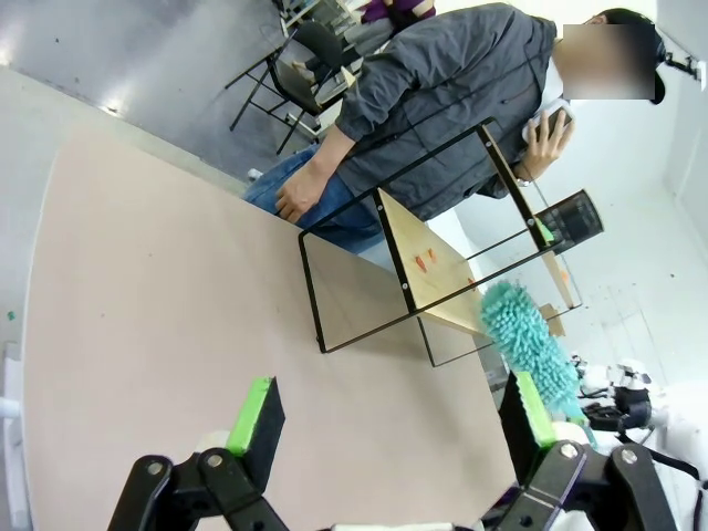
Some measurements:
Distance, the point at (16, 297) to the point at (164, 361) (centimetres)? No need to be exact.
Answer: 74 cm
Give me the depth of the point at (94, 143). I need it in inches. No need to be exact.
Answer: 15 in
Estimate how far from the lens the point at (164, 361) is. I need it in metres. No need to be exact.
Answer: 0.35 m
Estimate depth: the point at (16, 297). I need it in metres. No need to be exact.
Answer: 0.72 m
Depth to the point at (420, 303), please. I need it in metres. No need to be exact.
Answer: 0.51 m
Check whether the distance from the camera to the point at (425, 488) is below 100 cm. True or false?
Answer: True
